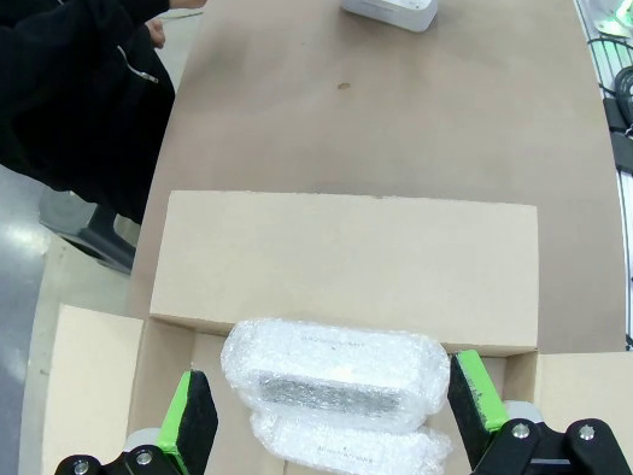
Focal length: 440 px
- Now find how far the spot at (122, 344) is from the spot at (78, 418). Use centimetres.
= 9.8
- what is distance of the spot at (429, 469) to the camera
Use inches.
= 12.8
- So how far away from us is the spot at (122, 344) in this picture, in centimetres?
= 37.7
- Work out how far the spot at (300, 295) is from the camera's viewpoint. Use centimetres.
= 36.0
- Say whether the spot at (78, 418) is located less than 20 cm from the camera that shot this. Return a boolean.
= false
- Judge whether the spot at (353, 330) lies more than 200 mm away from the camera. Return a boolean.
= true
